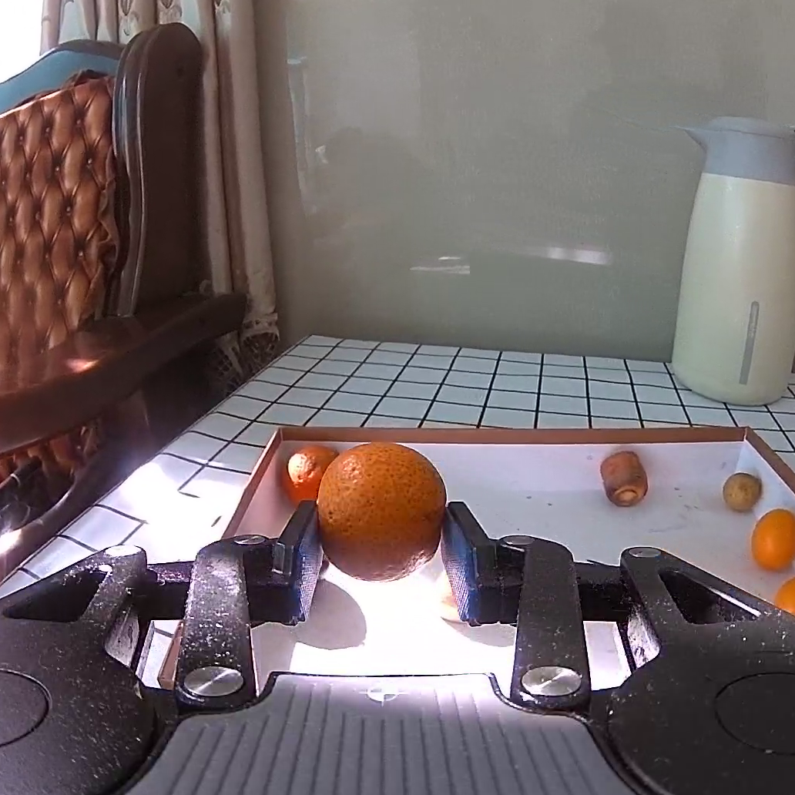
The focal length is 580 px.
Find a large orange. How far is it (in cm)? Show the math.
Pixel: (381, 499)
Opposite edges: (381, 442), (381, 580)
Span in the image = 580 - 442 = 138 px
Real span: about 3.5 cm
Distance from the camera = focal length * real span / span in the image = 580 * 3.5 / 138 = 14.7 cm
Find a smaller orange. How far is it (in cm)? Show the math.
Pixel: (304, 468)
Opposite edges: (290, 498), (317, 445)
Span in the image = sqrt((317 - 290)^2 + (498 - 445)^2) = 59 px
Real span: about 3.8 cm
Distance from the camera = focal length * real span / span in the image = 580 * 3.8 / 59 = 37.4 cm
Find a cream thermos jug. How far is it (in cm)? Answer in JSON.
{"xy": [745, 256], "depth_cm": 44.1}
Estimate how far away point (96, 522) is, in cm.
34.8
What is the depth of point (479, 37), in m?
0.568
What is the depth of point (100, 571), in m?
0.086
